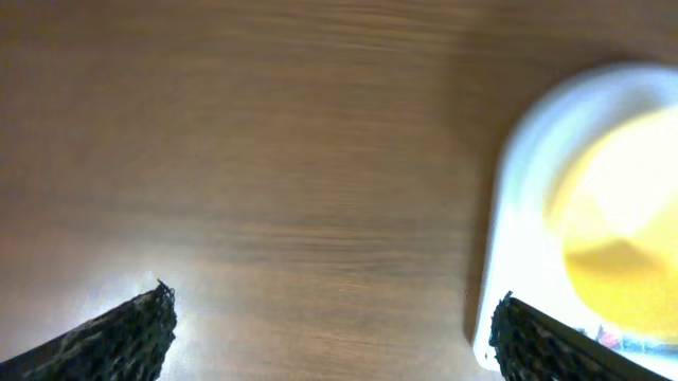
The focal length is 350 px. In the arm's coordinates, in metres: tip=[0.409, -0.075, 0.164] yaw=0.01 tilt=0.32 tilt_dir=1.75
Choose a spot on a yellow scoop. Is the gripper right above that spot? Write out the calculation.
Yellow scoop: pixel (610, 212)
Where the gripper would land: (350, 203)
Offset right in the image ~ 0.163 m
Offset up in the image ~ 0.005 m (as if seen from straight overhead; perspective puts the point's pixel below the landing spot)
Image right, in the arm's axes = (cos(yaw), sin(yaw)) = (cos(0.01), sin(0.01)) = (1.000, 0.010)
Image up, in the arm's axes = (-sin(yaw), cos(yaw)) = (-0.010, 1.000)
Move = offset right * image right + offset up * image up = 0.163 * (1.000, 0.010) + 0.005 * (-0.010, 1.000) = (0.163, 0.007) m
Target = tip + move = (0.409, -0.075) + (0.163, 0.007) = (0.572, -0.068) m
Distance to move = sqrt(0.163**2 + 0.007**2) = 0.163 m
Lined up (within 0.02 m)? 0.163 >= 0.02, so no
